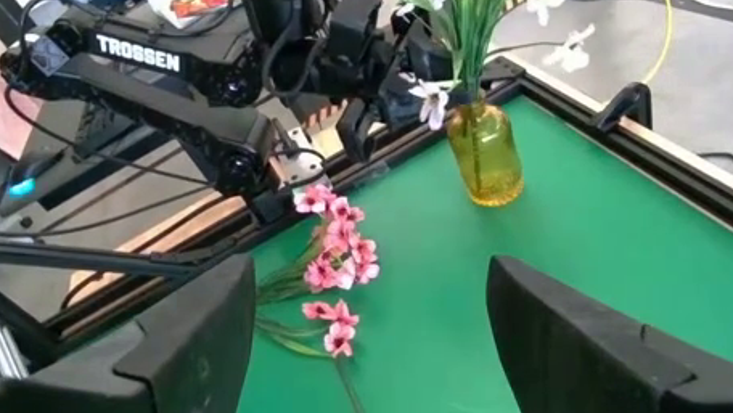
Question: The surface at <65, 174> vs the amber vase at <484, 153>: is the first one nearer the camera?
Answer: No

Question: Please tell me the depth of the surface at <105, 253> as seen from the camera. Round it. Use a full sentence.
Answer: The depth of the surface at <105, 253> is 64cm.

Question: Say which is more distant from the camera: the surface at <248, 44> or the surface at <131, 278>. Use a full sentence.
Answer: Depth comparison of the surface at <248, 44> and the surface at <131, 278>: the farther is the surface at <131, 278>.

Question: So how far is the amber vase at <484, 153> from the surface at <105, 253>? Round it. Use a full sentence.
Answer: From the amber vase at <484, 153> to the surface at <105, 253> it is 48cm.

